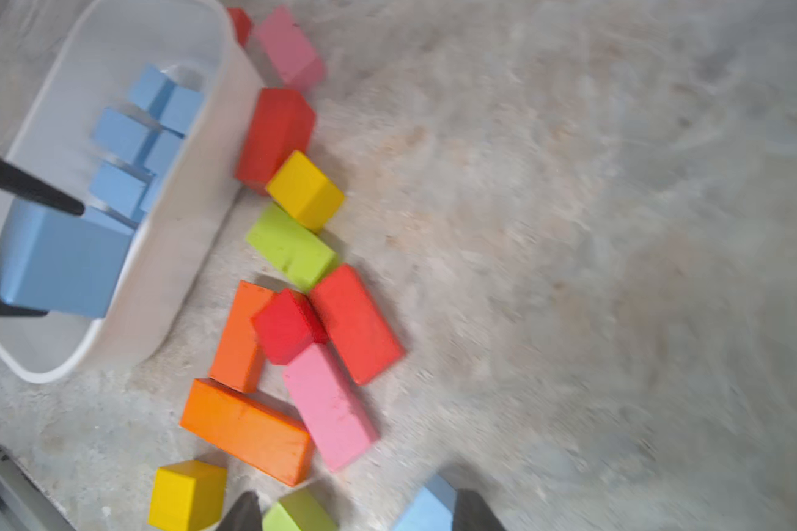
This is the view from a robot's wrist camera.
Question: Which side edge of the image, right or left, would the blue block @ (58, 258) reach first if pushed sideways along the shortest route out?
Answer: Left.

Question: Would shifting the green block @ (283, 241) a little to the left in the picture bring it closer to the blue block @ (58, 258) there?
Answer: Yes.

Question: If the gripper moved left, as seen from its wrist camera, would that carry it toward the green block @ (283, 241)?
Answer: Yes.

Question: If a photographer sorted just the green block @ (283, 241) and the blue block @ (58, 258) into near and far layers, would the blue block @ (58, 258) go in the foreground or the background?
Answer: The foreground.

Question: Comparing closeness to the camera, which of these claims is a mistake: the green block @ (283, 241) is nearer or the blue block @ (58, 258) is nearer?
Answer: The green block is nearer.

